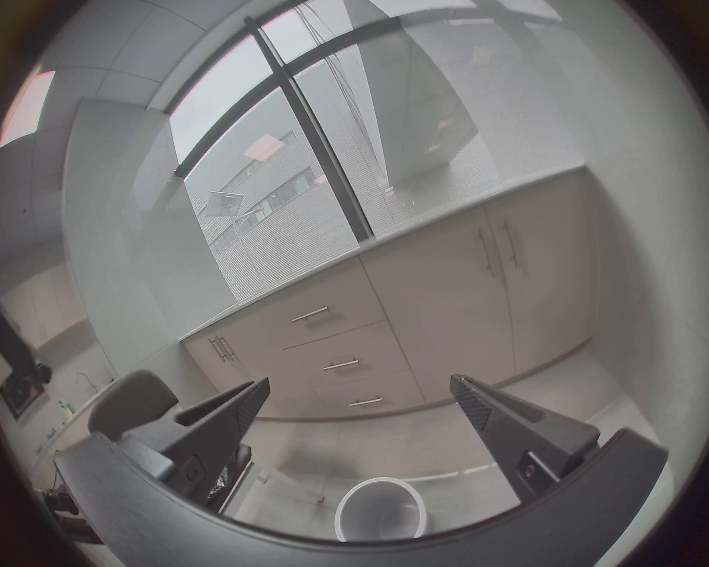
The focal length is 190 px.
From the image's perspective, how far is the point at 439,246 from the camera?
487 millimetres

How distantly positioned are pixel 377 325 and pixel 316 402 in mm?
547

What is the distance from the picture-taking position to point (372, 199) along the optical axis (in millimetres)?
948

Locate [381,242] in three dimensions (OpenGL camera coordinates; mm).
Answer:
(74, 113, -514)

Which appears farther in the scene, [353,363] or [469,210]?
[353,363]

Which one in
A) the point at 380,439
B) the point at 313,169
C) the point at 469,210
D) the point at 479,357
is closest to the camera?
the point at 469,210

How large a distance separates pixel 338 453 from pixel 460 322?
0.819 metres

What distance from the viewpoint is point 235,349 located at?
31.82 inches

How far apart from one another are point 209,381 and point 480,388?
149.9cm

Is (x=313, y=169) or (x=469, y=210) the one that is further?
(x=313, y=169)

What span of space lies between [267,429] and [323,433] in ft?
1.567

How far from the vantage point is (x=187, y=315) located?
1.020 m

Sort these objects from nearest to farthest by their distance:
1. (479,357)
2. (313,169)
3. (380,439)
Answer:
(479,357) → (380,439) → (313,169)

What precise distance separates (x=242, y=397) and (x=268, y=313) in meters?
0.676

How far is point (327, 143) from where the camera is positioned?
859 mm

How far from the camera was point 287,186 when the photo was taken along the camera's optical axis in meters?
0.998

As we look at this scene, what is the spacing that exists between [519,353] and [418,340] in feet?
1.302

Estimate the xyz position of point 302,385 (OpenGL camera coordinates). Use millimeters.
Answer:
(-232, -455, -786)

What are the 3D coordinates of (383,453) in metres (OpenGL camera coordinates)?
(0.126, -0.725, -0.648)

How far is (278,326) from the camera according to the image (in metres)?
0.690

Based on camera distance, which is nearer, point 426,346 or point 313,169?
point 426,346

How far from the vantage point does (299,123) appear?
814 mm

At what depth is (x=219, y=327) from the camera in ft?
2.568
